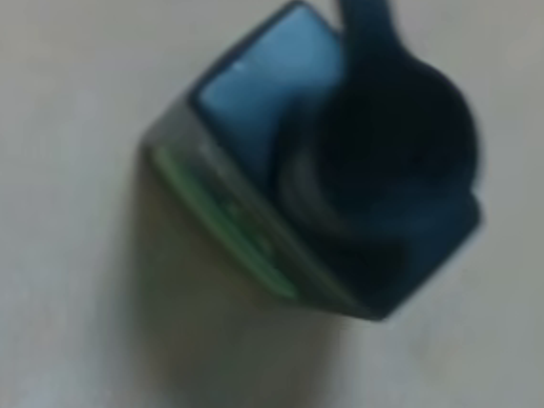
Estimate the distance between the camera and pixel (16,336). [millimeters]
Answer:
316 millimeters
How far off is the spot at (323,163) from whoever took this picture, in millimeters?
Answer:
202 millimeters
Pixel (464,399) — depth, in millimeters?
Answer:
344 millimeters
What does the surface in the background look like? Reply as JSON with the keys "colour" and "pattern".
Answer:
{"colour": "light beige-grey", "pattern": "plain"}
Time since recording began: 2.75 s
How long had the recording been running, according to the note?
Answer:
The recording had been running for 2.75 seconds.
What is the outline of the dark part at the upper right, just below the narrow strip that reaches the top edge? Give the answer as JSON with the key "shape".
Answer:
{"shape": "round"}
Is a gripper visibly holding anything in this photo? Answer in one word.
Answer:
No
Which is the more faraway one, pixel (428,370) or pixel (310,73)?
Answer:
pixel (428,370)
